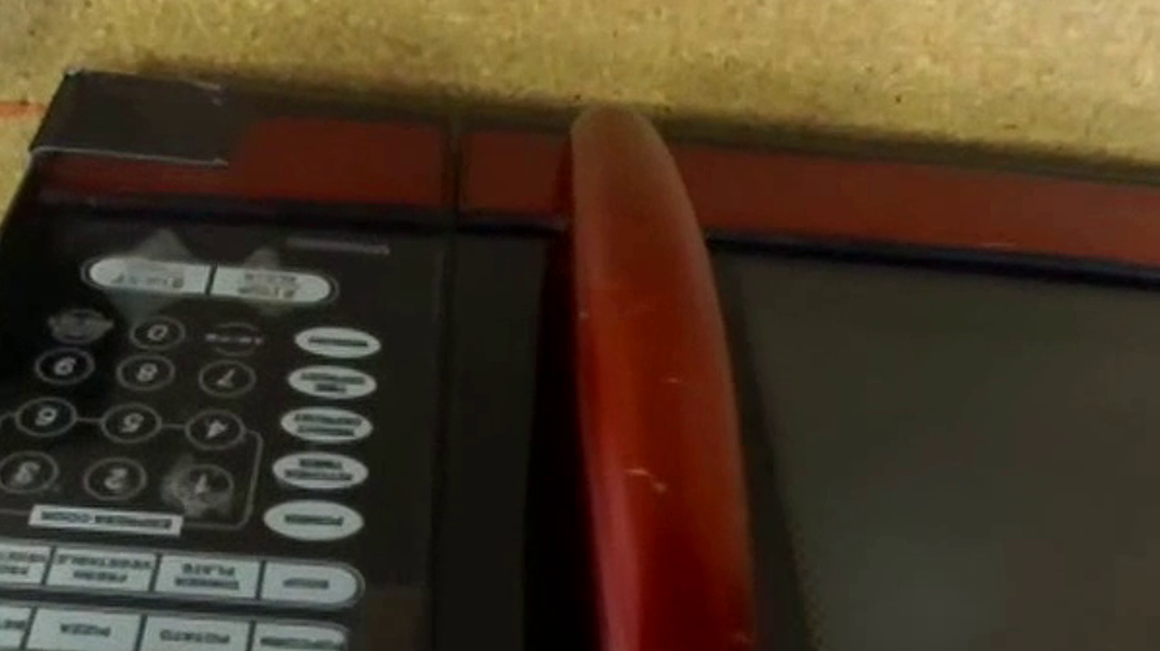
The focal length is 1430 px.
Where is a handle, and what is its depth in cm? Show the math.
Position in the image: (665, 519)
Opposite edges: (589, 542), (748, 532)
Size in the image = sqrt((748 - 589)^2 + (542 - 532)^2) = 159 px
Actual size ≈ 2.3 cm
Depth = focal length * actual size / size in the image = 1430 * 2.3 / 159 = 20.7 cm
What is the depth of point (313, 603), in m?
0.247
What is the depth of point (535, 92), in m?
0.393
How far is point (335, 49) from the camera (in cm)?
38.6
